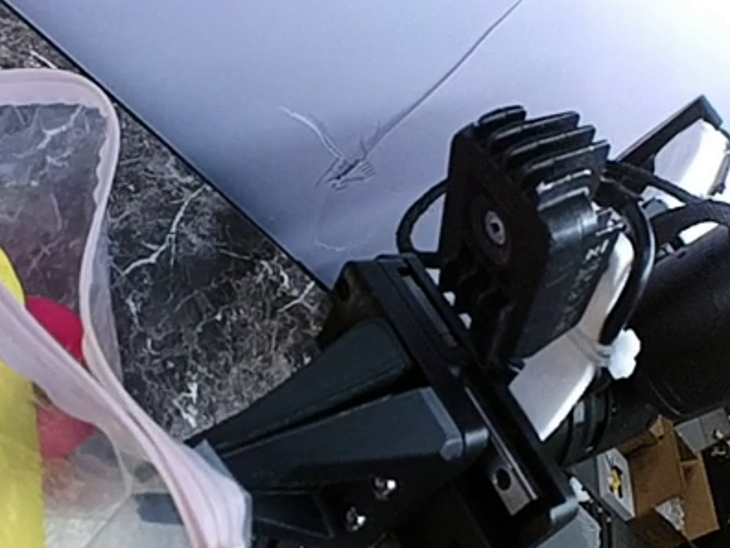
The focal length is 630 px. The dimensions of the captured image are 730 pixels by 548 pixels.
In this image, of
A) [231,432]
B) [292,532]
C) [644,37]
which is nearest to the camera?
[231,432]

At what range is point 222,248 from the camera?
66.0 cm

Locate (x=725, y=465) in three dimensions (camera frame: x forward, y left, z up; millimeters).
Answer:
(3201, -2147, -1063)

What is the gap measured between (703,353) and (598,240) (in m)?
0.089

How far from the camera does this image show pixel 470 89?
2.205 ft

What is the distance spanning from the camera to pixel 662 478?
2.985 m

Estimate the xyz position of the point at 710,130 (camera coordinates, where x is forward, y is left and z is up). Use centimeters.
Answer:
(41.2, -25.5, 10.7)

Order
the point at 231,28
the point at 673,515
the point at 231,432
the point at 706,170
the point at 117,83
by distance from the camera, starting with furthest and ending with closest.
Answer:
the point at 673,515 → the point at 117,83 → the point at 231,28 → the point at 706,170 → the point at 231,432

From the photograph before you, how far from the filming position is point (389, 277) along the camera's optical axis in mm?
194

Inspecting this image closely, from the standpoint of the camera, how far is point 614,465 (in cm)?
310.3

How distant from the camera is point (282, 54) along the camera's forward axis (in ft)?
2.277

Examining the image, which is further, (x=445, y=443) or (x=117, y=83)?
(x=117, y=83)

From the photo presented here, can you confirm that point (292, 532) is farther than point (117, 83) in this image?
No

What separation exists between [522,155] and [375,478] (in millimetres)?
95

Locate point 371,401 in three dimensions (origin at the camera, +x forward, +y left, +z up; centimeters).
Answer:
(16.8, -0.2, -3.4)

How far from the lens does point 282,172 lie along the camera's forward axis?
0.762 meters

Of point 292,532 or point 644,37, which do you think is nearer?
point 292,532

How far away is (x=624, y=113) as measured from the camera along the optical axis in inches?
25.51

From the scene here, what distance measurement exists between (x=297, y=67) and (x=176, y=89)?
159mm

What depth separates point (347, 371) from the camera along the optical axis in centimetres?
16.5

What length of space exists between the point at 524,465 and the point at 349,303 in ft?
0.238

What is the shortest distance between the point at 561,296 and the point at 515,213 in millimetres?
23

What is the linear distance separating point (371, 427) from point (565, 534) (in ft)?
2.599
